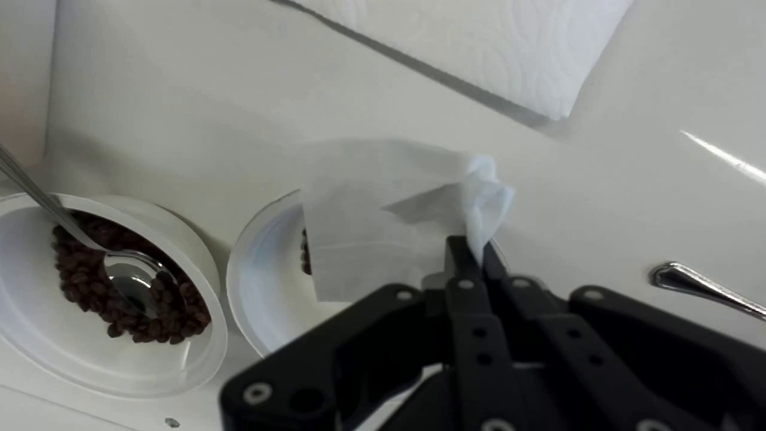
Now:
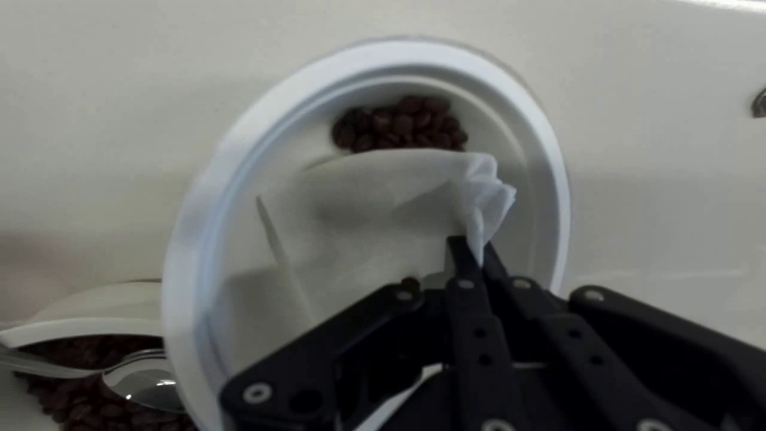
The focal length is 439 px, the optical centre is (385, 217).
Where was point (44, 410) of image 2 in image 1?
[57, 266]
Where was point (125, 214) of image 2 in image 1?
[170, 158]
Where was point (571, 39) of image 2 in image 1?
[505, 169]
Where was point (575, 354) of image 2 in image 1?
on the gripper
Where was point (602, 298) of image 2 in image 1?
on the gripper
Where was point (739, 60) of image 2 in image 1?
[635, 236]
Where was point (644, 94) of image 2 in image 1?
[555, 230]
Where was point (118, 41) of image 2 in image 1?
[213, 57]
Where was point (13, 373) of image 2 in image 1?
[55, 227]
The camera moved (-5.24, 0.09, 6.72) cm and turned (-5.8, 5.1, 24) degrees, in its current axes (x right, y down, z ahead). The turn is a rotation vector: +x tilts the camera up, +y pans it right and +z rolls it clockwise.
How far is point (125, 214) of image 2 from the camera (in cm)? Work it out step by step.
Same point in image 1: (170, 158)
Lens distortion: small
Corrected for the turn = (170, 158) rotated by (5.8, -5.1, -24) degrees = (103, 217)
Disparity in x = 103 - 125 = -22 px
Pixels from centre = 103 - 385 = -282 px
Depth = (focal length · move right - pixels from centre · move ahead) / disparity = (439 · (-5.24) - (-282) · 6.72) / (-22) = (-2300.36 - (-1895.04)) / (-22) = -405.32 / (-22) = 18.4 cm
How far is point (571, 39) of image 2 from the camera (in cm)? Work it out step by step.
Same point in image 1: (505, 169)
Lens distortion: small
Corrected for the turn = (505, 169) rotated by (5.8, -5.1, -24) degrees = (428, 89)
Disparity in x = 428 - 571 = -143 px
Pixels from centre = 428 - 385 = 43 px
Depth = (focal length · move right - pixels from centre · move ahead) / disparity = (439 · (-5.24) - 43 · 6.72) / (-143) = (-2300.36 - 288.96) / (-143) = -2589.32 / (-143) = 18.1 cm
